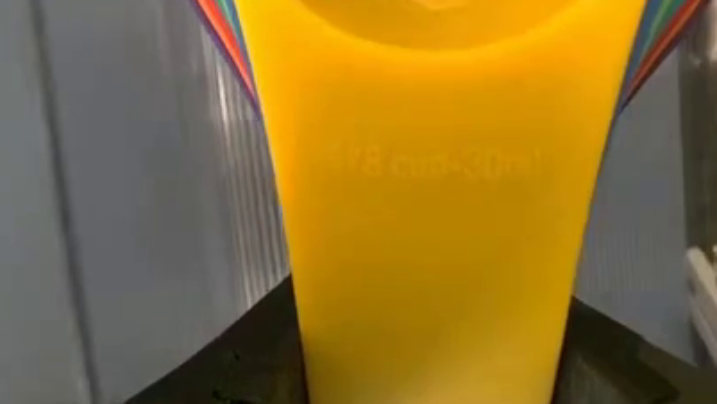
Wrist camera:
### Distance between the yellow cup at pixel <435, 95> and point <4, 58> please
1: 421 millimeters
2: 53 millimeters
3: 210 millimeters
4: 105 millimeters
3

### Distance between point <376, 263> and point <240, 372> please
1: 20 millimeters
2: 76 millimeters
3: 148 millimeters
4: 39 millimeters
1

### Distance between point <567, 252> and point <324, 370> please
1: 17 millimeters
2: 35 millimeters
2

### Distance between point <61, 172> and point <372, 231> please
1: 93 millimeters
2: 190 millimeters
2

